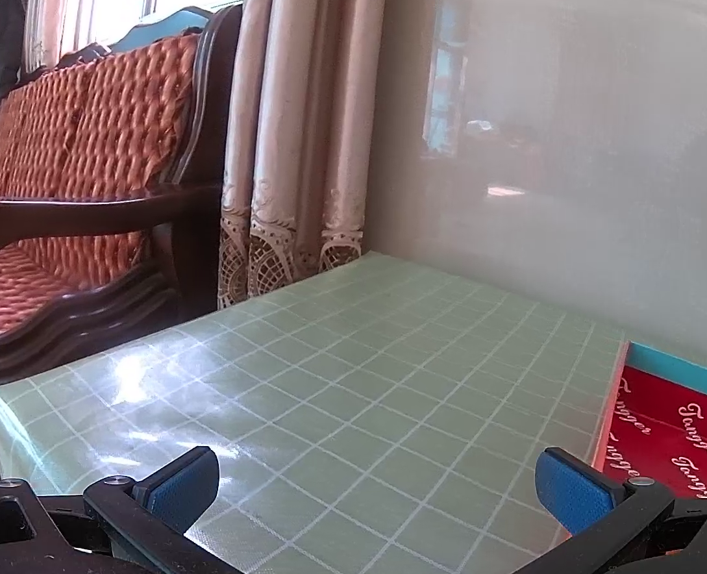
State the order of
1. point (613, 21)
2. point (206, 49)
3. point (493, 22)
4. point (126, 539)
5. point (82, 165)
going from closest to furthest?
point (126, 539)
point (613, 21)
point (493, 22)
point (206, 49)
point (82, 165)

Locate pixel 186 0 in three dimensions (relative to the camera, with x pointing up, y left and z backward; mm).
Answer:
(775, 450, -1081)

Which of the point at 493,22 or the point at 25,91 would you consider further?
the point at 25,91

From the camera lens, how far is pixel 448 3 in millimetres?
601

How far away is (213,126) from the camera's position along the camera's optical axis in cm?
73.3

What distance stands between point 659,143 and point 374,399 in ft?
1.513

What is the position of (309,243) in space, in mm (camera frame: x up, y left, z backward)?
(64, 65, -713)

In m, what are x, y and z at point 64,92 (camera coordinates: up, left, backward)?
(0.528, 0.759, -1.040)

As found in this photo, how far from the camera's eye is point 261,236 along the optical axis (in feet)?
2.174

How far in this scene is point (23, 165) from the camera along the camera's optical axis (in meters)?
1.158

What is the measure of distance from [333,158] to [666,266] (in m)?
0.469

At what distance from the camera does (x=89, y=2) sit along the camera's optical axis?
1423 mm

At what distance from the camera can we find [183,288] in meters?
0.755

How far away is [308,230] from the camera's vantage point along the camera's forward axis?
70.9 centimetres

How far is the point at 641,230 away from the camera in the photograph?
1.700 feet

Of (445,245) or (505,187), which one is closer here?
(505,187)

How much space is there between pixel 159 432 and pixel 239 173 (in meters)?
0.458

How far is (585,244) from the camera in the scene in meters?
0.565

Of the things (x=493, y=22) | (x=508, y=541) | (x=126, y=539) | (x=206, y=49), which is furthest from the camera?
(x=206, y=49)

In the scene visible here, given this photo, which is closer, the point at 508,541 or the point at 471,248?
the point at 508,541

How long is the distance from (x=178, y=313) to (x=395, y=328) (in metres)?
0.455

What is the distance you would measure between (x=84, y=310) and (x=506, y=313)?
58.9 centimetres

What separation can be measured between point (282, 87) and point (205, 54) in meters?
0.216
